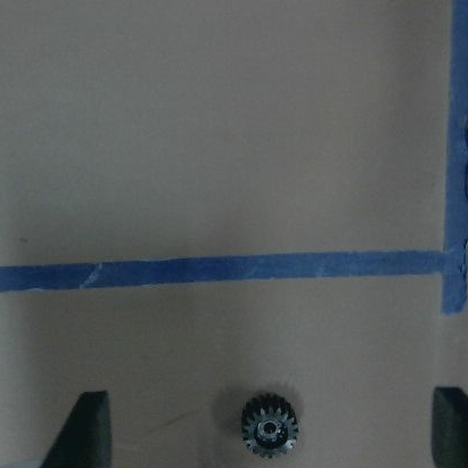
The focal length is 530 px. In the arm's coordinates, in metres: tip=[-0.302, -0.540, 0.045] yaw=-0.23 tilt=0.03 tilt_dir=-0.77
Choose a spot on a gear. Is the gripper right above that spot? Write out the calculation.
Gear: at (270, 426)
Going straight down, the gripper lands at: (256, 342)
Offset right in the image ≈ 0.005 m
Offset up in the image ≈ -0.034 m
Image right, in the arm's axes = (cos(yaw), sin(yaw)) = (cos(-0.23), sin(-0.23)) = (0.974, -0.228)
Image up, in the arm's axes = (-sin(yaw), cos(yaw)) = (0.228, 0.974)
Move = offset right × image right + offset up × image up = 0.005 × (0.974, -0.228) + (-0.034) × (0.228, 0.974) = (-0.003, -0.034) m
New position = tip + move = (-0.302, -0.540) + (-0.003, -0.034) = (-0.305, -0.574) m
Length of the move = √((-0.003)² + (-0.034)²) = 0.034 m
Lined up (within 0.02 m)? 0.034 ≥ 0.02, so no
